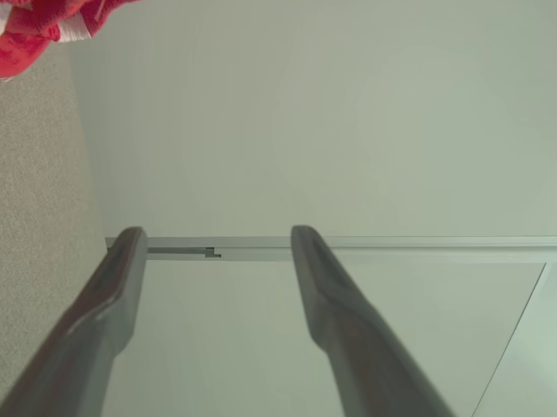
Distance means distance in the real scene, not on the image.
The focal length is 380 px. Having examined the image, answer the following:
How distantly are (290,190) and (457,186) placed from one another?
0.316 metres

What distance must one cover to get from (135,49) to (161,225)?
34.6 cm

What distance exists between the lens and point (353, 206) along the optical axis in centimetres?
78.2

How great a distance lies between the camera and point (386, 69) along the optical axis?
0.642 m

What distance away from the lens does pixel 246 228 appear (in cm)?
78.4

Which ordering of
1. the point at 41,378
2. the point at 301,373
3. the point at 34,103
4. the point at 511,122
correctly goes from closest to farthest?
the point at 41,378
the point at 34,103
the point at 511,122
the point at 301,373

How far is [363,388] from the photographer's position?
0.069 m

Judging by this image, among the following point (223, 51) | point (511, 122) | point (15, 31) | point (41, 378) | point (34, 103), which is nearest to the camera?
point (41, 378)

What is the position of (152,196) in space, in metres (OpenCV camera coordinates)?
(-0.244, -0.022, 0.718)

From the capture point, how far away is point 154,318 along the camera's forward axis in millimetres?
896

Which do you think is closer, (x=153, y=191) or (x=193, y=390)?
(x=153, y=191)

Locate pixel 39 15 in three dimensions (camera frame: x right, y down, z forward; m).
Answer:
(-0.114, -0.093, 0.162)

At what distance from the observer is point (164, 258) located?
2.657ft

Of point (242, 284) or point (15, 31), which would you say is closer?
point (15, 31)

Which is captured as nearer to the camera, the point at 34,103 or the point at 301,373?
the point at 34,103

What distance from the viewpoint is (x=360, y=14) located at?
590mm

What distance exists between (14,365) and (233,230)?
1.870ft

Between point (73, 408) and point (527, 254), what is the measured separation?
0.935 metres

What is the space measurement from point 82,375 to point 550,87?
81.2 centimetres

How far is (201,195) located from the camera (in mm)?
731

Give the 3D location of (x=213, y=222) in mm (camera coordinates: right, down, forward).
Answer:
(-132, 30, 767)

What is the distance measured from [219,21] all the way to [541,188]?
67.0 cm

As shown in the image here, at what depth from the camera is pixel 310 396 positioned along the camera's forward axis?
1.082 meters
